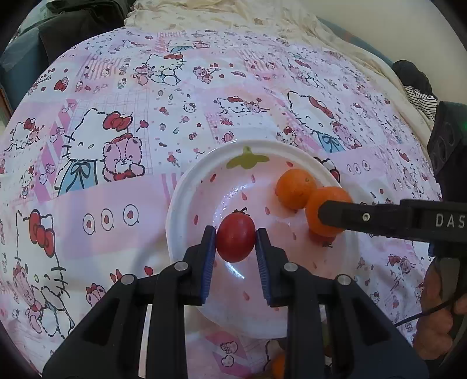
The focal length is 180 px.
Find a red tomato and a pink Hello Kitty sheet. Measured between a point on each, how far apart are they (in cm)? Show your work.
Red tomato: at (235, 237), depth: about 11.2 cm
Pink Hello Kitty sheet: at (99, 142), depth: about 15.1 cm
Gap in the image plane: about 16.9 cm
Depth gap = 15.1 - 11.2 = 3.9 cm
Straight-line distance = sqrt(gap in the image plane^2 + depth gap^2) = sqrt(16.9^2 + 3.9^2) = 17.3 cm
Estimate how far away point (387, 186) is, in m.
0.217
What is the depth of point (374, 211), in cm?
8.6
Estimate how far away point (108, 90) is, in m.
0.193
